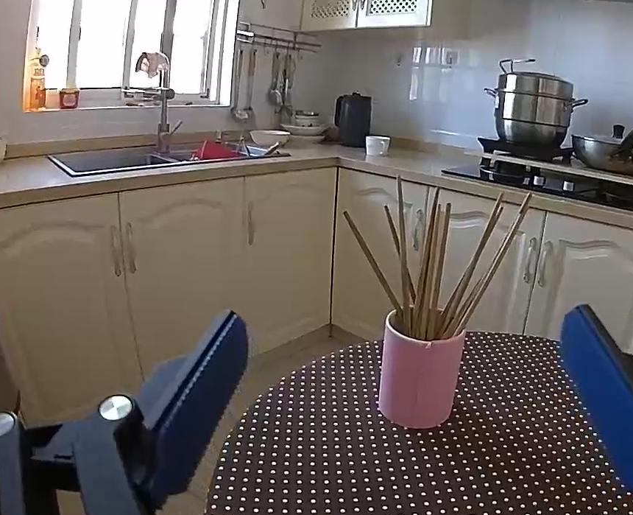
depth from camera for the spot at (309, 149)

About 182.8 centimetres.

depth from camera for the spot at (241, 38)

About 187.3 centimetres.

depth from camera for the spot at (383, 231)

About 162.1 centimetres.

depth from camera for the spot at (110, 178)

About 110.2 centimetres.

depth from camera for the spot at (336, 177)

About 171.2 centimetres.

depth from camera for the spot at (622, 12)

About 126.0 centimetres.

